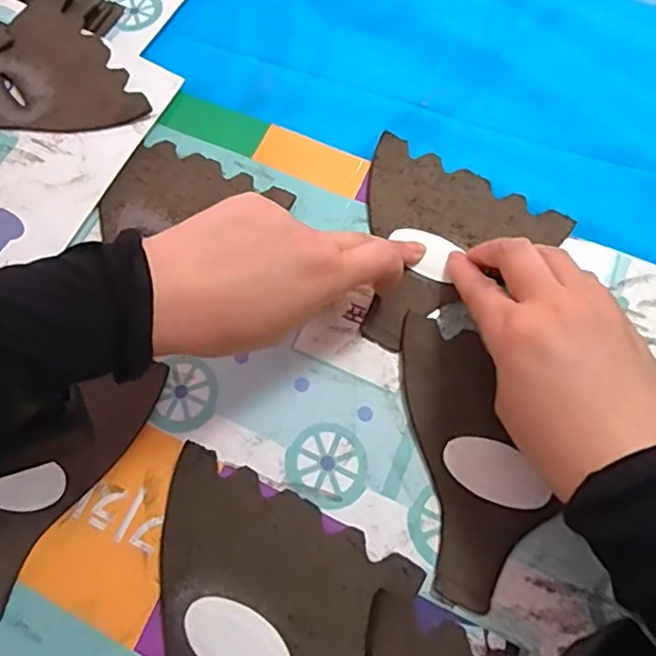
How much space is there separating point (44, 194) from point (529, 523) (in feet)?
1.04

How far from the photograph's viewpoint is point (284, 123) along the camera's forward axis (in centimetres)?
38.4

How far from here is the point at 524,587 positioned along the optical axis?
0.972 ft

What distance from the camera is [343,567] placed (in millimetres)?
292

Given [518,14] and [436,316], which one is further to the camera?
[518,14]

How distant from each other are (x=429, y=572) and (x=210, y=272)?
170 mm

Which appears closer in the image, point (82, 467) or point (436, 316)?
point (82, 467)

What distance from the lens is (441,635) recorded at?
0.940ft

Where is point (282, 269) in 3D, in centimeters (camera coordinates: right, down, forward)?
(-2.1, -2.8, 26.5)

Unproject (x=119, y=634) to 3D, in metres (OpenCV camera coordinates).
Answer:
(-0.095, 0.134, 0.277)

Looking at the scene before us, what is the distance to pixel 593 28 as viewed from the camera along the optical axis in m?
0.42

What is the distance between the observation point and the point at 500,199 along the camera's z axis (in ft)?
1.20

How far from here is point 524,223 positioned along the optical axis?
0.36 m

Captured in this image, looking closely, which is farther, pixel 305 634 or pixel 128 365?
pixel 305 634

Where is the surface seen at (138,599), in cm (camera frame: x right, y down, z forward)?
(-8.8, 12.2, 28.2)

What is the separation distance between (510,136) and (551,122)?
0.03 meters

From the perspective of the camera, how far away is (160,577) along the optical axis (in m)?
0.28

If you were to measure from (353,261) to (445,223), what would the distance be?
0.10 meters

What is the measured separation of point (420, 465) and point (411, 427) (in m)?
0.02

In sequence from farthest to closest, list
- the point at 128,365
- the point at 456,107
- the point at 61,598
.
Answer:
1. the point at 456,107
2. the point at 61,598
3. the point at 128,365

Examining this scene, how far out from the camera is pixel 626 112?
39.4 cm

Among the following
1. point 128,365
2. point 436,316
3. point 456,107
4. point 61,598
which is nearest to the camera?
point 128,365

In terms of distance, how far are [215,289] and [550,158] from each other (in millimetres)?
248
